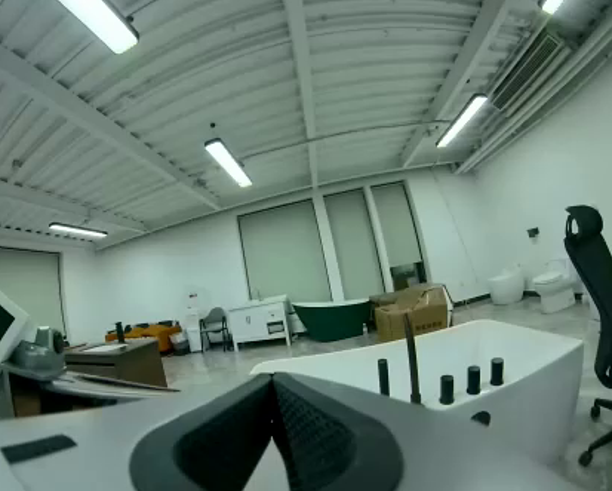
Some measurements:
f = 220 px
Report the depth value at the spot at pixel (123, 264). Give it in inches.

Approximately 165.0 in

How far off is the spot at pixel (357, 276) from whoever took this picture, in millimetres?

Approximately 4157 mm

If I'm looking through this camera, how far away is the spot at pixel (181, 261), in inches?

Approximately 164.2 in

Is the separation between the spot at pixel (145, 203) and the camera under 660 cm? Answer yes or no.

Yes

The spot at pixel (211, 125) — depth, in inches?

Approximately 88.1 in

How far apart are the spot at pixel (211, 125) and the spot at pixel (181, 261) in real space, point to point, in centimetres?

Approximately 299.4 cm

